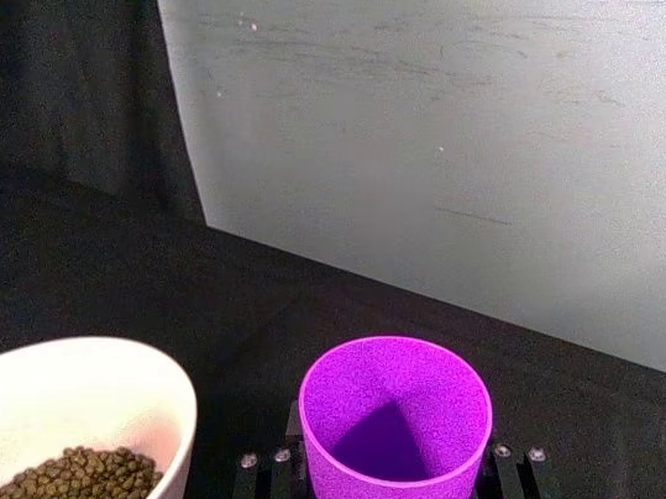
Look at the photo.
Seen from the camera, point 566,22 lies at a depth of 535 mm.
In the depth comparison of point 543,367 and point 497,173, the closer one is point 543,367.
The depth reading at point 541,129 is 597 mm.
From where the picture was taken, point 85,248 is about 514 mm away.
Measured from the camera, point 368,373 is 159 mm away.
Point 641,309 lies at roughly 628 mm from the camera.
